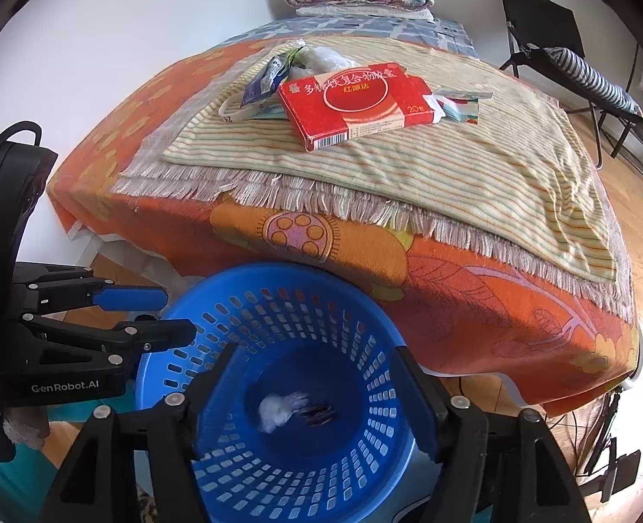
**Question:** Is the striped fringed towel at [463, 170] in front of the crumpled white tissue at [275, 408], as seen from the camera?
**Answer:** yep

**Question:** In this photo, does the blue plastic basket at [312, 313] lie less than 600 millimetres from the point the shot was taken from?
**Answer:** yep

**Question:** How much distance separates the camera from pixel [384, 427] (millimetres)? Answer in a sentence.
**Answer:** It's roughly 217 millimetres from the lens.

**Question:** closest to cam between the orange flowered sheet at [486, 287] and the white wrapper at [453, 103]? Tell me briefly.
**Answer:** Looks like the orange flowered sheet.

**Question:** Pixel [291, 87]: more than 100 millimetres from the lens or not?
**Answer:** yep

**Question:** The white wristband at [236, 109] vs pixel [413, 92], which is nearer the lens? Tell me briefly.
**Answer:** Should be pixel [413, 92].

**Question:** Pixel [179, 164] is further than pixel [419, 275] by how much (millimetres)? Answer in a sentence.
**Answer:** It's 86 millimetres deeper.

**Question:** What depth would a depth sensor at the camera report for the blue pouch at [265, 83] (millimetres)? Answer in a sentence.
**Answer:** The blue pouch at [265, 83] sits about 242 millimetres away.

